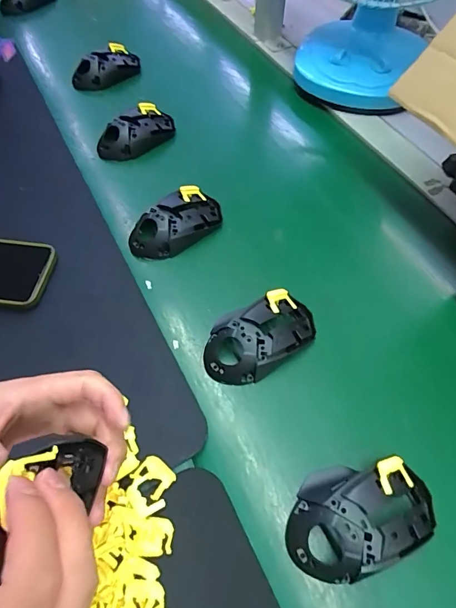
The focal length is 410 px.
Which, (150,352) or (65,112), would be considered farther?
(65,112)

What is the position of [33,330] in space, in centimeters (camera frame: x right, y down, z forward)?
(-21.1, 2.8, 43.1)

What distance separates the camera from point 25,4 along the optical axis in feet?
2.503

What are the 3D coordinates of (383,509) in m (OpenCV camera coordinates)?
(0.117, 0.154, 0.322)

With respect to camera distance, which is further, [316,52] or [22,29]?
[22,29]

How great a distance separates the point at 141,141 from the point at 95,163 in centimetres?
41.9

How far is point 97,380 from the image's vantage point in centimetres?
25.8

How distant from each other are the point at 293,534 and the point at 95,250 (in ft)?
1.107

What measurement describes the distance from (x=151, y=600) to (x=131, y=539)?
4.1 cm

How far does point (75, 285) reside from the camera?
1.457 ft

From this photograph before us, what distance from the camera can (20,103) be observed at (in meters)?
0.584

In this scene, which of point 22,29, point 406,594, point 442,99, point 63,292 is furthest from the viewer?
point 22,29

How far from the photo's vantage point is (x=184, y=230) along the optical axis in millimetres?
459

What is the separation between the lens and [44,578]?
147 mm

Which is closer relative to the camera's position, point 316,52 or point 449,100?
point 449,100

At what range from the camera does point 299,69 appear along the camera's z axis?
1.965 ft

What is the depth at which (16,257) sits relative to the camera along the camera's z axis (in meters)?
0.435

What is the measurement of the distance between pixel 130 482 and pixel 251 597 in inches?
4.76

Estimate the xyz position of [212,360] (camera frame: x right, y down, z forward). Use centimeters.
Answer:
(-1.6, 5.4, 39.3)

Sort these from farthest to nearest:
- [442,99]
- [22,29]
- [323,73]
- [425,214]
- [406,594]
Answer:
[22,29], [323,73], [425,214], [442,99], [406,594]

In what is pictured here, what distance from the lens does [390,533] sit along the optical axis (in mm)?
312

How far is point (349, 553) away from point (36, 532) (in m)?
0.233
